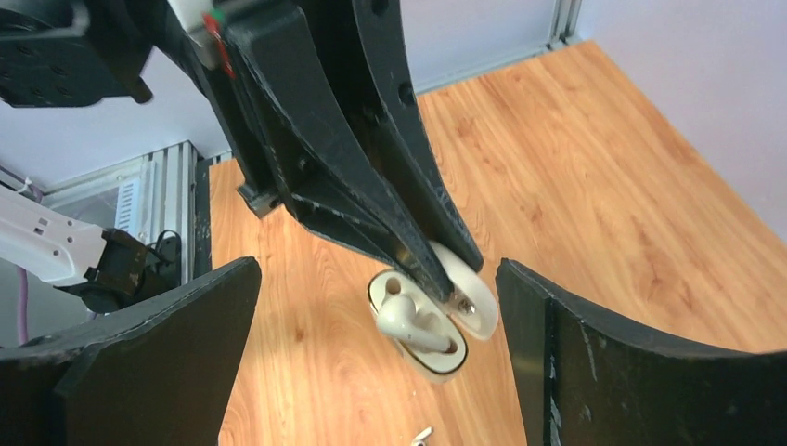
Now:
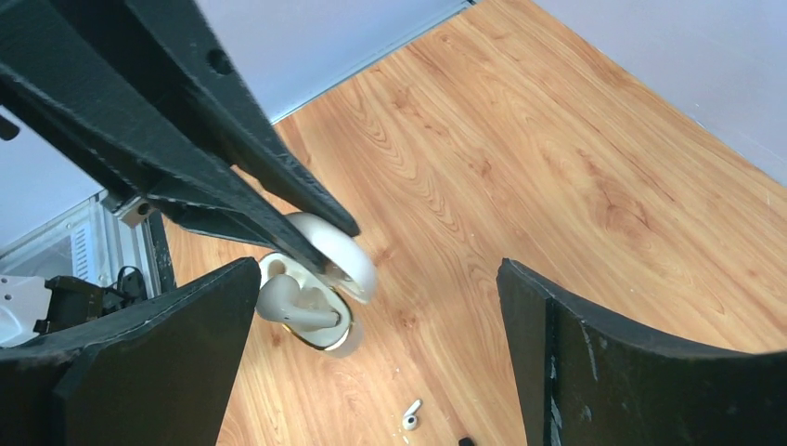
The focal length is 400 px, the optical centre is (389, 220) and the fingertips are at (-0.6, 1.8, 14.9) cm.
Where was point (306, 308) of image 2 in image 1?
[424, 331]
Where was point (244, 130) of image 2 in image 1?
[413, 160]
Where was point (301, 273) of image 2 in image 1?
[420, 297]
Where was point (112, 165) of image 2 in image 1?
[279, 164]
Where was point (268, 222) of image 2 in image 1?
[416, 248]
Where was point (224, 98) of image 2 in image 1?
[402, 127]
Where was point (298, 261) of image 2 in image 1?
[419, 285]
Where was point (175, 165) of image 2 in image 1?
[355, 182]
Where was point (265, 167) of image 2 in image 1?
[419, 196]
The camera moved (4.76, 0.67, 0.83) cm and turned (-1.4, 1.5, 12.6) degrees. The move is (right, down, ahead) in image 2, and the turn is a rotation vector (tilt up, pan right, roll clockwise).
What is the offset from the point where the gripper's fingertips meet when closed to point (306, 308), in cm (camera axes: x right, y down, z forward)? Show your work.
Match in image 1: (424, 331)
Lens distortion: small
Corrected for the turn = (424, 331) rotated by (1.4, -1.5, -12.6) degrees = (435, 311)
Disparity in x = 435 - 306 = 129 px
Pixels from centre = 435 - 389 = 46 px
Depth = (focal length * move right - pixels from centre * move ahead) / disparity = (400 * 4.76 - 46 * 0.83) / 129 = (1904 - 38.18) / 129 = 1865.82 / 129 = 14.5 cm
Right of the camera = (x - centre x) * depth / focal length = (306 - 389) * 14.5 / 400 = -3.0 cm
Down from the camera = (y - centre y) * depth / focal length = (308 - 220) * 14.5 / 400 = 3.2 cm
From the fingertips = (right, down, depth) - fingertips = (-3.0, 3.2, 14.5) - (-0.6, 1.8, 14.9) = (-2.4, 1.4, -0.4) cm
Between the fingers? maybe
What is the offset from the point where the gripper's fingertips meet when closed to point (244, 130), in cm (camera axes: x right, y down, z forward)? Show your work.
Match in image 1: (413, 160)
Lens distortion: small
Corrected for the turn = (413, 160) rotated by (1.4, -1.5, -12.6) degrees = (388, 147)
Disparity in x = 388 - 244 = 144 px
Pixels from centre = 388 - 389 = -1 px
Depth = (focal length * move right - pixels from centre * move ahead) / disparity = (400 * 4.76 - (-1) * 0.83) / 144 = (1904 - (-0.83)) / 144 = 1904.83 / 144 = 13.2 cm
Right of the camera = (x - centre x) * depth / focal length = (244 - 389) * 13.2 / 400 = -4.8 cm
Down from the camera = (y - centre y) * depth / focal length = (130 - 220) * 13.2 / 400 = -3.0 cm
From the fingertips = (right, down, depth) - fingertips = (-4.8, -3.0, 13.2) - (-0.6, 1.8, 14.9) = (-4.2, -4.8, -1.7) cm
Between the fingers? no
